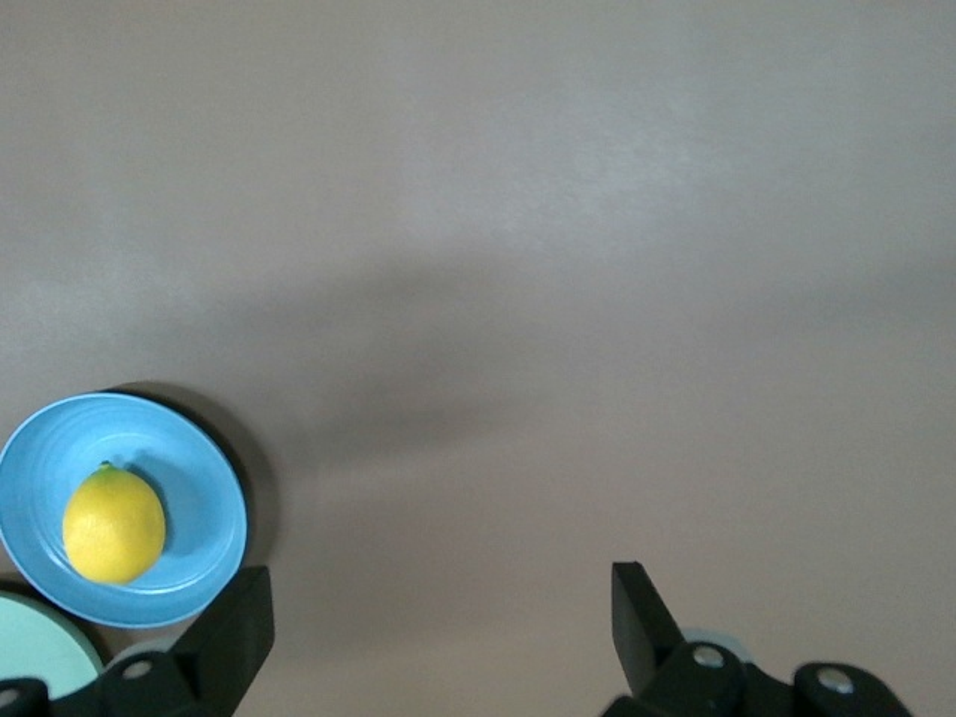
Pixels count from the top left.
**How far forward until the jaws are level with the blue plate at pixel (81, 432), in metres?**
0.29

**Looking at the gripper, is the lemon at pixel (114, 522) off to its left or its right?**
left

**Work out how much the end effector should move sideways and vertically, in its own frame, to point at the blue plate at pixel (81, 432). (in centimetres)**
30 to the left, 3 down

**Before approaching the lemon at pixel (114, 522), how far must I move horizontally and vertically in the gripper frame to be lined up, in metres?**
0.25 to the left, 0.08 down

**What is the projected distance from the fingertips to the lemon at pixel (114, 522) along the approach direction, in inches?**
10

